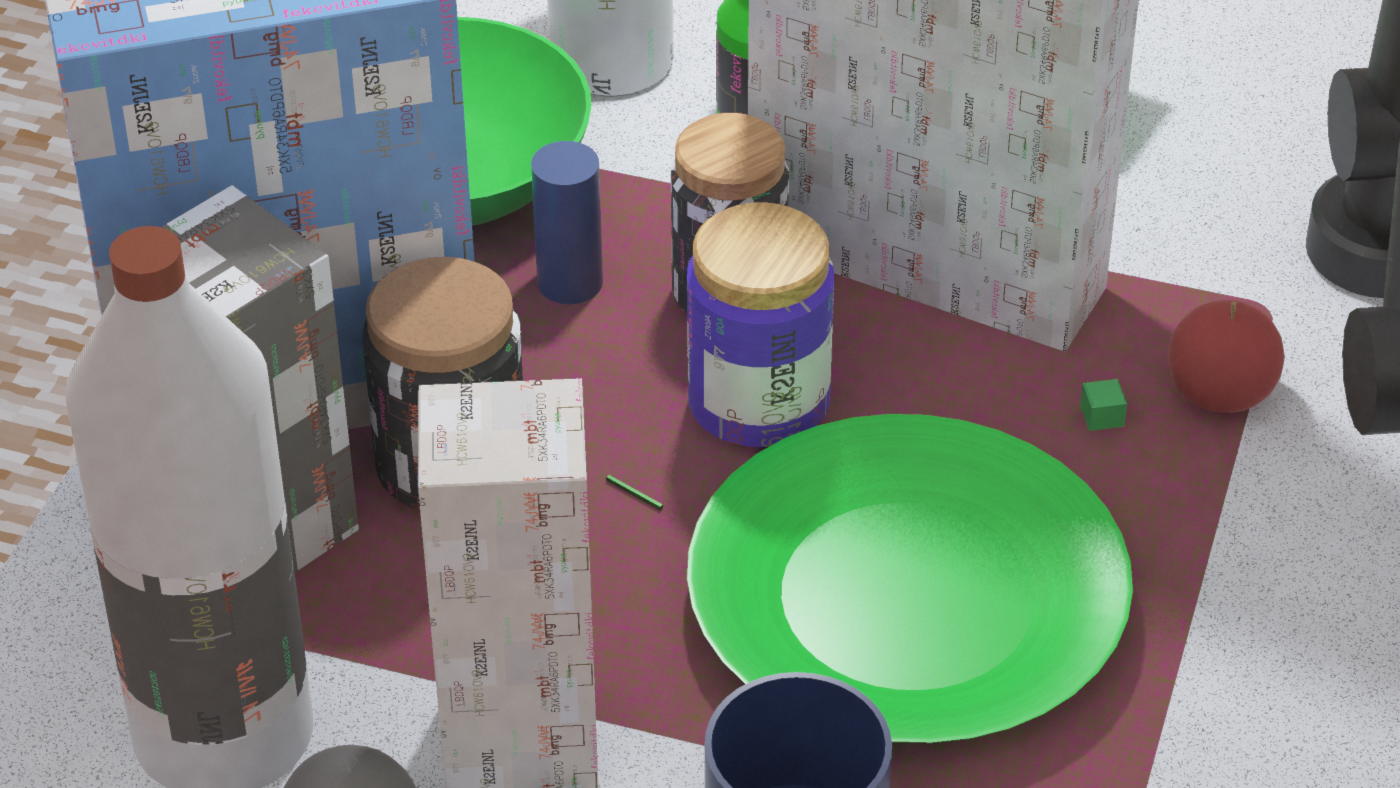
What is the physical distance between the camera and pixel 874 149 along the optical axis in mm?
1747

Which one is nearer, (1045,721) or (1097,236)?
(1045,721)

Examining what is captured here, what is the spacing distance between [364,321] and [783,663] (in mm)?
284

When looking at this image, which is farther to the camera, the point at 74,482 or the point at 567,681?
the point at 74,482

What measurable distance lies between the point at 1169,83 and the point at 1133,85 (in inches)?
0.85

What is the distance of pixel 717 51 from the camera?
73.83 inches

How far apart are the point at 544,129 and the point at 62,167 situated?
124.6cm

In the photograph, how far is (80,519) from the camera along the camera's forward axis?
1691mm

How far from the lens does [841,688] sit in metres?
1.502

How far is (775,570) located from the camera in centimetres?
165.6

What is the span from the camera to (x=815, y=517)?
5.519 ft

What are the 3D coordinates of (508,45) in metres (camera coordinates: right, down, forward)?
(-0.111, -0.202, 1.900)

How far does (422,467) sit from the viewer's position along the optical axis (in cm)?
141.9

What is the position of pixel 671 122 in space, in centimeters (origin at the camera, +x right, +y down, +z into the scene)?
(-1.7, -15.9, 191.9)

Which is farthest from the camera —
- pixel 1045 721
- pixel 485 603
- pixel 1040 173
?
pixel 1040 173

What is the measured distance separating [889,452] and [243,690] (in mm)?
379

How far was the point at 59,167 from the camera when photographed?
3027 mm
